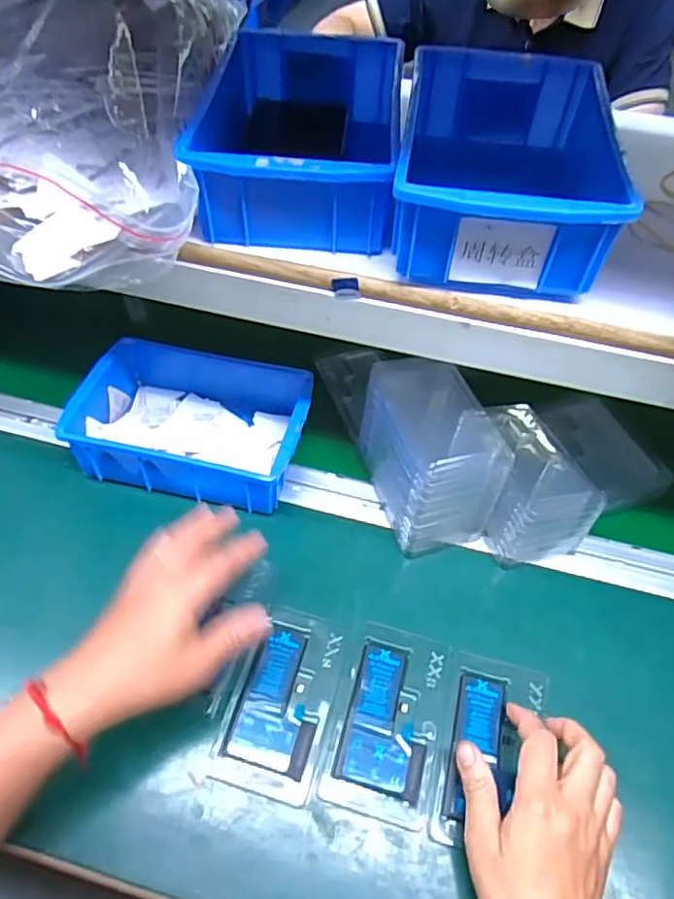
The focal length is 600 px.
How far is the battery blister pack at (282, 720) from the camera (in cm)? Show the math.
Endpoints: (310, 615), (253, 793)
Physical span ≈ 13.8 cm
Apparent span = √((310 − 253)² + (793 − 615)²) = 187 px
Depth = focal length × physical span ÷ apparent span = 600 × 13.8 ÷ 187 = 44.3 cm
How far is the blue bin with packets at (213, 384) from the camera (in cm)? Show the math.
Endpoints: (69, 398), (297, 447)
Physical span ≈ 22.1 cm
Apparent span = √((297 − 69)² + (447 − 398)²) = 233 px
Depth = focal length × physical span ÷ apparent span = 600 × 22.1 ÷ 233 = 56.9 cm
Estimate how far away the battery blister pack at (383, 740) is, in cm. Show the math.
Endpoints: (412, 634), (369, 817)
Physical span ≈ 13.8 cm
Apparent span = √((412 − 369)² + (817 − 634)²) = 188 px
Depth = focal length × physical span ÷ apparent span = 600 × 13.8 ÷ 188 = 44.0 cm
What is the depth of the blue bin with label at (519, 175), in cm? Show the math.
Endpoints: (517, 54), (519, 298)
Physical span ≈ 16.8 cm
Apparent span = √((519 − 517)² + (298 − 54)²) = 244 px
Depth = focal length × physical span ÷ apparent span = 600 × 16.8 ÷ 244 = 41.3 cm
